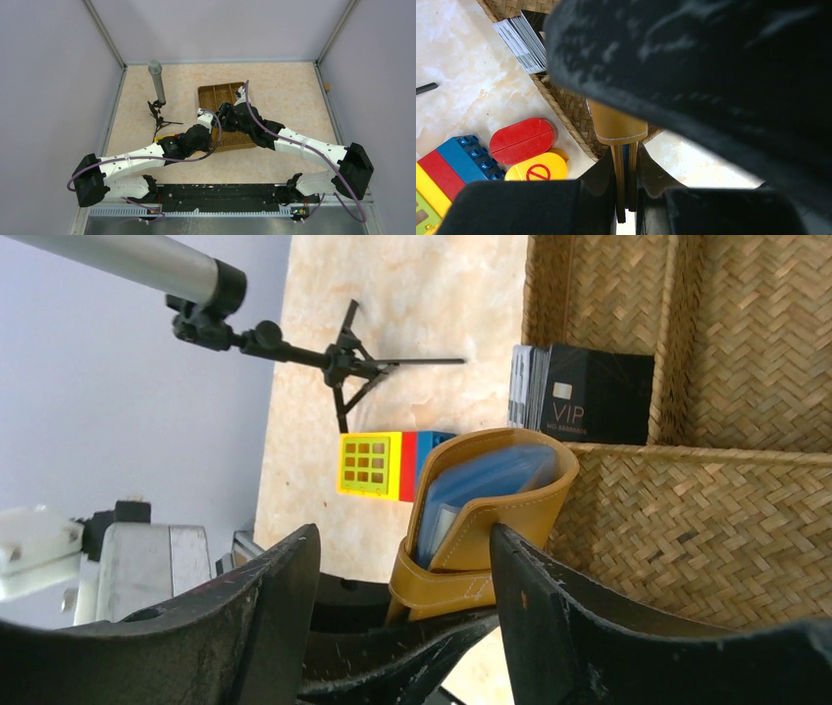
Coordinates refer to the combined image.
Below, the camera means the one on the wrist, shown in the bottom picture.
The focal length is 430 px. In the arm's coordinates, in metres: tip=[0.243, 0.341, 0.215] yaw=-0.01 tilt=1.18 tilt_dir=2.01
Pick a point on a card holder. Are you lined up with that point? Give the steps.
Card holder: at (447, 578)
Spot straight below the gripper: (432, 530)
Error right in the image ≈ -0.003 m
Error up in the image ≈ -0.019 m
Image right, in the arm's axes = (cos(yaw), sin(yaw)) = (cos(-0.01), sin(-0.01)) = (1.000, -0.010)
Image up, in the arm's axes = (-sin(yaw), cos(yaw)) = (0.010, 1.000)
Move = error right × image right + error up × image up = -0.003 × (1.000, -0.010) + (-0.019) × (0.010, 1.000) = (-0.003, -0.019) m
Target = tip + move = (0.243, 0.341) + (-0.003, -0.019) = (0.240, 0.322) m
Length of the move = √((-0.003)² + (-0.019)²) = 0.019 m
Lined up (within 0.02 m)? 0.019 < 0.02, so yes
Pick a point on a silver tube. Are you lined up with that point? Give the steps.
Silver tube: at (128, 259)
Spot straight below the gripper: (432, 530)
Error right in the image ≈ -0.162 m
Error up in the image ≈ 0.148 m
Image right, in the arm's axes = (cos(yaw), sin(yaw)) = (cos(-0.01), sin(-0.01)) = (1.000, -0.010)
Image up, in the arm's axes = (-sin(yaw), cos(yaw)) = (0.010, 1.000)
Move = error right × image right + error up × image up = -0.162 × (1.000, -0.010) + 0.148 × (0.010, 1.000) = (-0.161, 0.150) m
Target = tip + move = (0.243, 0.341) + (-0.161, 0.150) = (0.082, 0.491) m
Length of the move = √((-0.161)² + 0.150²) = 0.220 m
Lined up (within 0.02 m)? 0.220 ≥ 0.02, so no
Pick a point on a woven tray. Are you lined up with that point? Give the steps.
Woven tray: at (745, 352)
Spot straight below the gripper: (432, 530)
Error right in the image ≈ 0.078 m
Error up in the image ≈ 0.099 m
Image right, in the arm's axes = (cos(yaw), sin(yaw)) = (cos(-0.01), sin(-0.01)) = (1.000, -0.010)
Image up, in the arm's axes = (-sin(yaw), cos(yaw)) = (0.010, 1.000)
Move = error right × image right + error up × image up = 0.078 × (1.000, -0.010) + 0.099 × (0.010, 1.000) = (0.079, 0.098) m
Target = tip + move = (0.243, 0.341) + (0.079, 0.098) = (0.322, 0.439) m
Length of the move = √(0.079² + 0.098²) = 0.126 m
Lined up (within 0.02 m)? 0.126 ≥ 0.02, so no
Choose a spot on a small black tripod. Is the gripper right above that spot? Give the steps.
Small black tripod: at (344, 358)
Spot straight below the gripper: (432, 530)
Error right in the image ≈ -0.212 m
Error up in the image ≈ 0.155 m
Image right, in the arm's axes = (cos(yaw), sin(yaw)) = (cos(-0.01), sin(-0.01)) = (1.000, -0.010)
Image up, in the arm's axes = (-sin(yaw), cos(yaw)) = (0.010, 1.000)
Move = error right × image right + error up × image up = -0.212 × (1.000, -0.010) + 0.155 × (0.010, 1.000) = (-0.210, 0.157) m
Target = tip + move = (0.243, 0.341) + (-0.210, 0.157) = (0.033, 0.498) m
Length of the move = √((-0.210)² + 0.157²) = 0.262 m
Lined up (within 0.02 m)? 0.262 ≥ 0.02, so no
